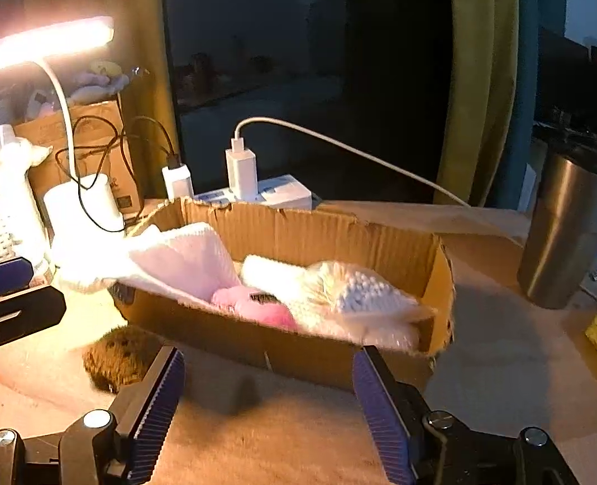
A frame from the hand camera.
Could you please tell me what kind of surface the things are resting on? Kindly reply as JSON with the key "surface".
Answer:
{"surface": "wooden tabletop"}
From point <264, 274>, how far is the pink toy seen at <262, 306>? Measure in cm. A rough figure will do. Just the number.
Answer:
6
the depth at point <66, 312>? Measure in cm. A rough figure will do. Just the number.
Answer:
29
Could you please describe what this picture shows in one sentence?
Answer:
An open cardboard box holding a white cloth, a pink item and a clear plastic bag sits in front of two gripper jaws, with a lit lamp, white plugs with cables and a metal tumbler around it.
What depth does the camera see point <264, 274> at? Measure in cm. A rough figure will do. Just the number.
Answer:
30
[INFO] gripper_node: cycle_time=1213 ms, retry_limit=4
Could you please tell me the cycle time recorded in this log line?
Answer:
The recorded cycle time is 1213 ms.
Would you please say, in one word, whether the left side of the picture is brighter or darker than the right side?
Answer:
Brighter
